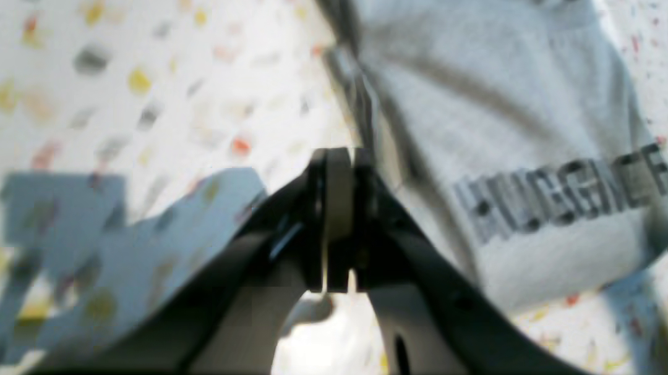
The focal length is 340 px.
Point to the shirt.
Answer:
[522, 124]

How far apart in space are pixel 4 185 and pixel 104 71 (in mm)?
67

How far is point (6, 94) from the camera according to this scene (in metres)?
0.152

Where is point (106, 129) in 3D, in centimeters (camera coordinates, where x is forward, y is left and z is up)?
(16.0, 10.8, 2.7)

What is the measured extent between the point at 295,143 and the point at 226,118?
0.125 ft

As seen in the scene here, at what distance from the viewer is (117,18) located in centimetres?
17.7

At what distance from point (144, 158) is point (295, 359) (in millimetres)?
122

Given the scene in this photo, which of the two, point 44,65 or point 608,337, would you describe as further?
point 608,337

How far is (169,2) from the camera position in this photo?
18.9 centimetres

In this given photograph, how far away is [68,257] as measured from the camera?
0.470 feet

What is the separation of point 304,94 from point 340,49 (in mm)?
43

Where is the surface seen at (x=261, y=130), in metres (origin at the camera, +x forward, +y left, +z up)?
(0.183, 0.039, 0.031)

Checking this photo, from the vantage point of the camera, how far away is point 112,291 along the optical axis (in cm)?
14.5

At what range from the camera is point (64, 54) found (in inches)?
6.48

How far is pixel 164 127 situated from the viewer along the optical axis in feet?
0.552

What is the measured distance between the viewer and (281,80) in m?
0.195

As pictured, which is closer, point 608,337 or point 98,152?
point 98,152
